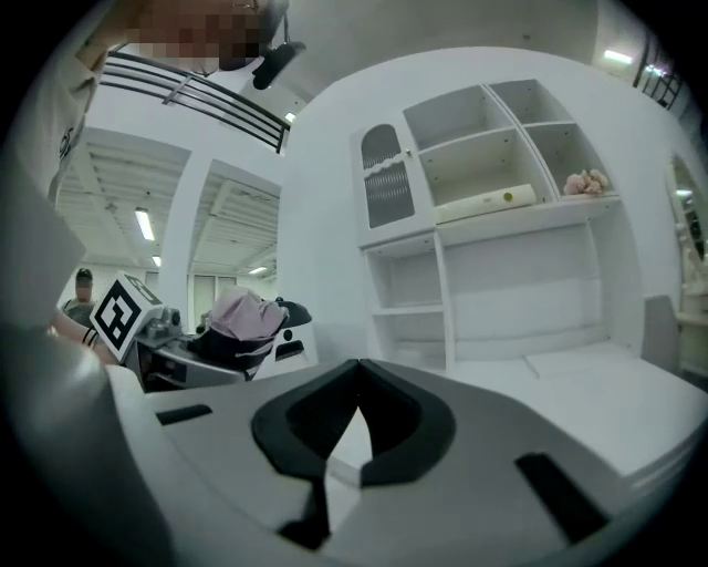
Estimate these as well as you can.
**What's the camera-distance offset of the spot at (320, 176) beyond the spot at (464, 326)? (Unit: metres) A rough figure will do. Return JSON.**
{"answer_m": 0.6}

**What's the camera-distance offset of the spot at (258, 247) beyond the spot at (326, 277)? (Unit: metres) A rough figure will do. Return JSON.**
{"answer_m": 2.7}

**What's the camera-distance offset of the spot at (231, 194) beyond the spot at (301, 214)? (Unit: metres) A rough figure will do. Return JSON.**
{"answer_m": 0.4}

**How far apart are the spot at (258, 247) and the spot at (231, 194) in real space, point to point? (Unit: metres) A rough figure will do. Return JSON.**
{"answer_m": 2.2}

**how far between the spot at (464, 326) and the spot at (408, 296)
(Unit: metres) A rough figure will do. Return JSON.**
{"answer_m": 0.3}

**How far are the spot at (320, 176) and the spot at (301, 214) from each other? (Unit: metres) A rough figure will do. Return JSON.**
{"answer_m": 0.4}

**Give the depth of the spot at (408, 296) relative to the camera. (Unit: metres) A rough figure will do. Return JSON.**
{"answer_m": 0.8}

